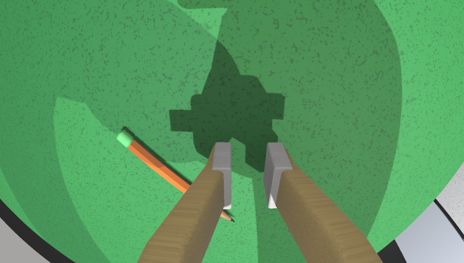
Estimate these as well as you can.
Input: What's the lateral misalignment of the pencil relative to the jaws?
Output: For the pencil: 5.2 centimetres left.
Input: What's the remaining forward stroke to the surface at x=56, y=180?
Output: That'd be 1.5 centimetres.
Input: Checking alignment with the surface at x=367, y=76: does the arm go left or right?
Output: Right, I think.
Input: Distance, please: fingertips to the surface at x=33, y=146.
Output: Around 18.8 centimetres to the surface at x=33, y=146.
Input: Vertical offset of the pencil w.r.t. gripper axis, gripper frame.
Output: Should be 0.5 centimetres down.
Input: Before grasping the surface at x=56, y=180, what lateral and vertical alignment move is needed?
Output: Move 17.1 centimetres left and 4.0 centimetres down.
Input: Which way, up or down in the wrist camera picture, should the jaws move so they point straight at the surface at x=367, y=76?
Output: Go up.
